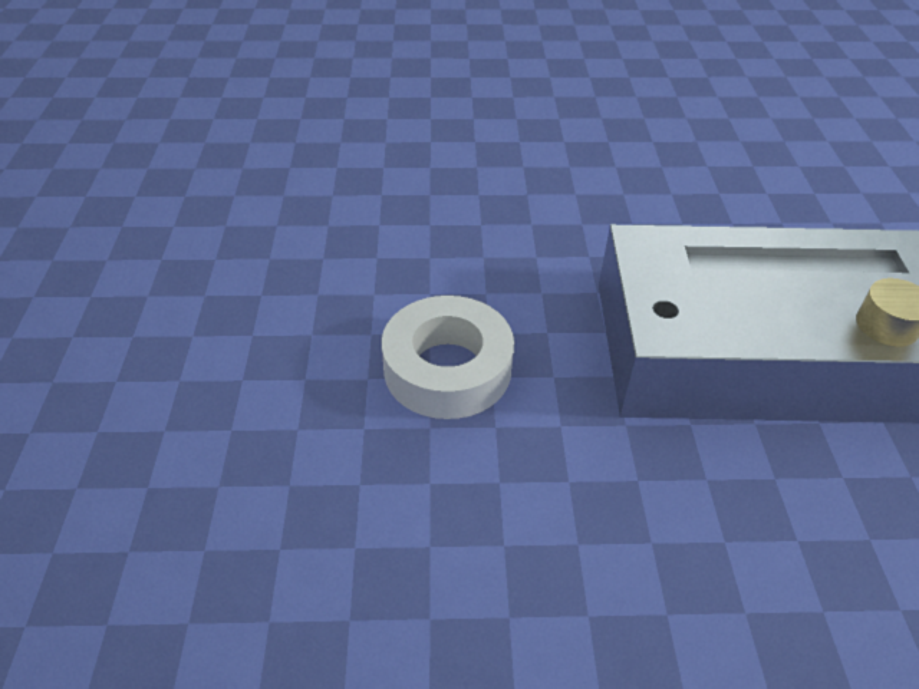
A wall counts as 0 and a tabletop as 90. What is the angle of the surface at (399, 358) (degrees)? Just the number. 90
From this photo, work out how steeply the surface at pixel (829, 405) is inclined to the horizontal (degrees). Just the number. 90
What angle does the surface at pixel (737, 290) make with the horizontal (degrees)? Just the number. 0
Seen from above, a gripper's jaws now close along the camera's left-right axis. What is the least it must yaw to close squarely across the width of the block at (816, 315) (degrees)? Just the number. 90
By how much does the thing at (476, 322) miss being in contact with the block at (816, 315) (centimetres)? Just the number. 4.7
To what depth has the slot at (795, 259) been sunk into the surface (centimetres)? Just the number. 0.5
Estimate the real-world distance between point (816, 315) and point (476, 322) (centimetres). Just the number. 14.8
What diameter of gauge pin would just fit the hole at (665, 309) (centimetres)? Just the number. 1.2
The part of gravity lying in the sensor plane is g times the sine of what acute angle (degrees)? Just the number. 44
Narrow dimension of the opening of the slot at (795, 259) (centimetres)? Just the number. 1.7
